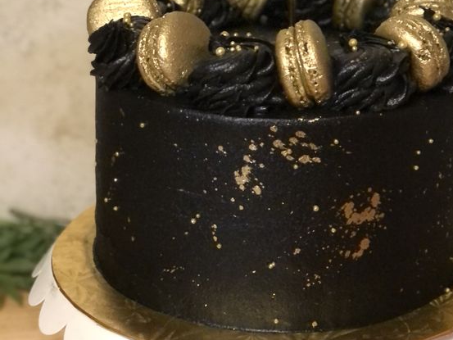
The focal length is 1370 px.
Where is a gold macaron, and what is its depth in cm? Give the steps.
Pixel: (304, 64)
Edges: (297, 21), (310, 106)
Apparent size = sqrt((310 - 297)^2 + (106 - 21)^2) = 86 px
Physical size ≈ 4.4 cm
Distance = focal length * physical size / apparent size = 1370 * 4.4 / 86 = 70.1 cm
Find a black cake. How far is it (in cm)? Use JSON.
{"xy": [275, 159], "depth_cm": 70.6}
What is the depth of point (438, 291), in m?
0.775
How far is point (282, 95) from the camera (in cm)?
71.2
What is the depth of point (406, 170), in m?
0.732
